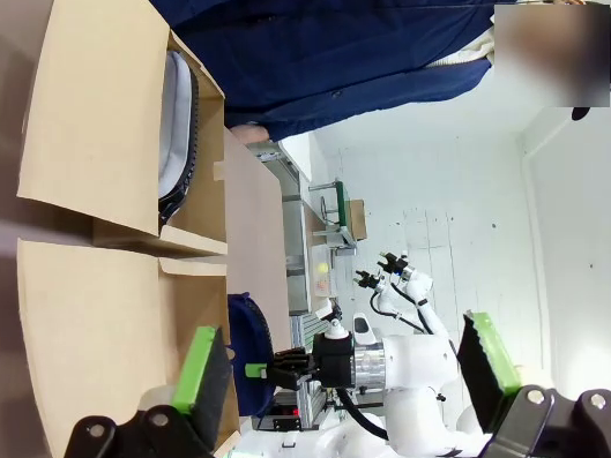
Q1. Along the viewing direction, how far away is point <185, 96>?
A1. roughly 442 millimetres

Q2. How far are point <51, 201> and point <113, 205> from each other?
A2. roughly 78 millimetres

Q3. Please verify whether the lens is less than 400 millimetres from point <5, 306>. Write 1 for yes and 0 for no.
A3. 1

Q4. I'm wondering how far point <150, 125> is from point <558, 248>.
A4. roughly 3377 millimetres

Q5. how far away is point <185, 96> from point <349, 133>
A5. roughly 3313 millimetres

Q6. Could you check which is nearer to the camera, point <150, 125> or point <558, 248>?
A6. point <150, 125>

